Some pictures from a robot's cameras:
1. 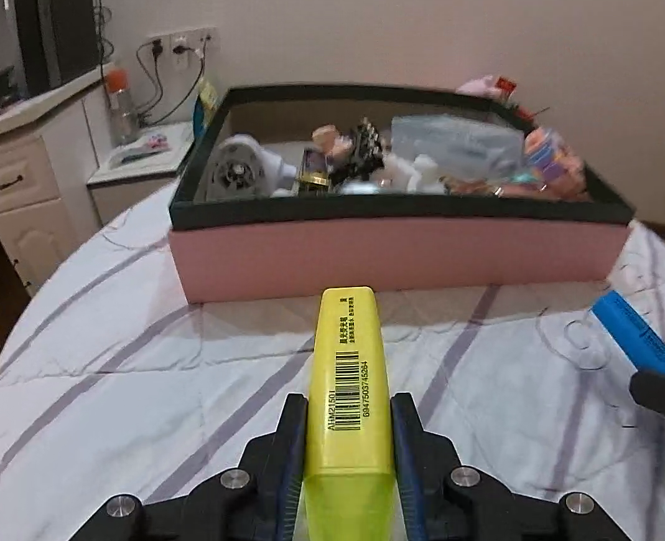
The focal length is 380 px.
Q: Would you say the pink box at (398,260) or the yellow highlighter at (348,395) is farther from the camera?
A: the pink box
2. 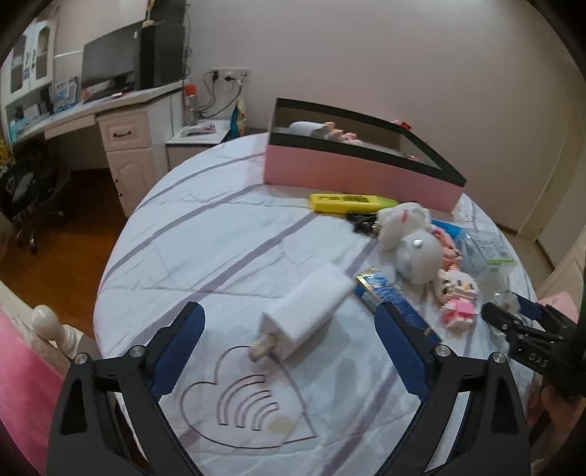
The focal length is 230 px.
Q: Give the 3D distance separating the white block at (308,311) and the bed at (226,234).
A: approximately 9.9 centimeters
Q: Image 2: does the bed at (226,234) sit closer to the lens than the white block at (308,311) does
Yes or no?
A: no
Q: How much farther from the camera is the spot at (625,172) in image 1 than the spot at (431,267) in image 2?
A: 133.8 centimeters
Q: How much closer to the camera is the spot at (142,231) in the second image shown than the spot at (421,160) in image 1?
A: 4.1 centimeters
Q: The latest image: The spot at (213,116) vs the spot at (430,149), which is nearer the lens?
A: the spot at (430,149)
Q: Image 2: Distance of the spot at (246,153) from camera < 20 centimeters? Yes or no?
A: no
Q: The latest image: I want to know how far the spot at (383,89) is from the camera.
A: approximately 106.8 centimeters
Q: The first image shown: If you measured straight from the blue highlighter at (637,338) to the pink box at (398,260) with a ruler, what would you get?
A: approximately 13.0 centimeters
